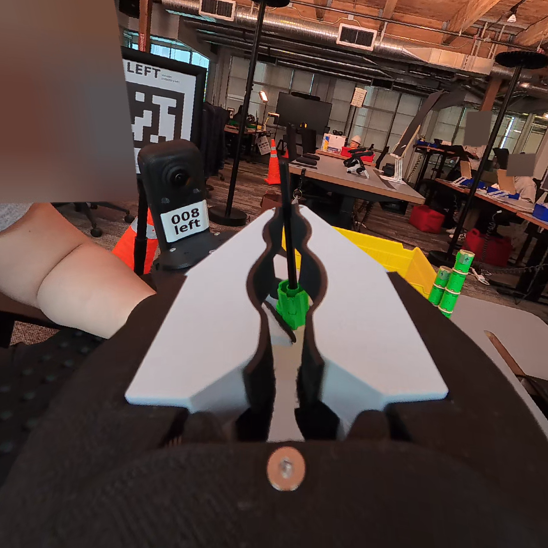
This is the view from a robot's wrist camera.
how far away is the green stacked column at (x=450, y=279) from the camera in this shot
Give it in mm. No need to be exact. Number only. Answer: 389
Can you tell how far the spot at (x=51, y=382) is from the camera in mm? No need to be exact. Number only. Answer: 326
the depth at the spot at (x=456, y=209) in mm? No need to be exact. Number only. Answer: 4388
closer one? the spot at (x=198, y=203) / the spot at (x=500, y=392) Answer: spot at (x=500, y=392)
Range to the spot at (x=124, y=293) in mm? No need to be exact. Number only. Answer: 391
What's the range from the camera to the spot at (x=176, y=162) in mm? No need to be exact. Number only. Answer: 242
